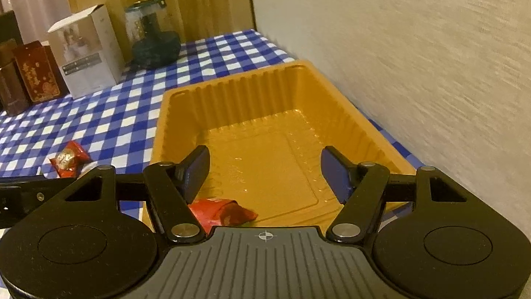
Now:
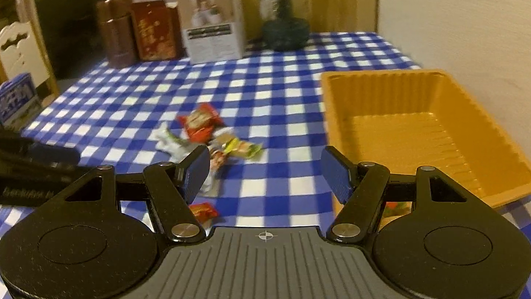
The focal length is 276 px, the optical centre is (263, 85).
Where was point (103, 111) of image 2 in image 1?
[1, 163]
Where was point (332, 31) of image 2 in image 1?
[207, 36]
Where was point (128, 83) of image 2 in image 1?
[21, 129]
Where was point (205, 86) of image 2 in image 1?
[81, 121]
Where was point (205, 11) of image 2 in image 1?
[73, 44]
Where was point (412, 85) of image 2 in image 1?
[269, 84]
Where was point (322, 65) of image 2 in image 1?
[190, 77]
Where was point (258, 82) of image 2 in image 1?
[126, 108]
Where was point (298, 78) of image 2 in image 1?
[163, 96]
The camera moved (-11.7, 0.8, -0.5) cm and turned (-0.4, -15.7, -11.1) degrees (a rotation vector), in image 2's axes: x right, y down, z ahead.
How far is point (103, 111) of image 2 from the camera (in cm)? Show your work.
Match in image 1: (1, 163)
Lens distortion: too large to triangulate
Estimated depth ≈ 48.0 cm
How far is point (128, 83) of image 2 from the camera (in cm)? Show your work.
Match in image 1: (21, 129)
Lens distortion: too large to triangulate
Estimated depth ≈ 59.5 cm
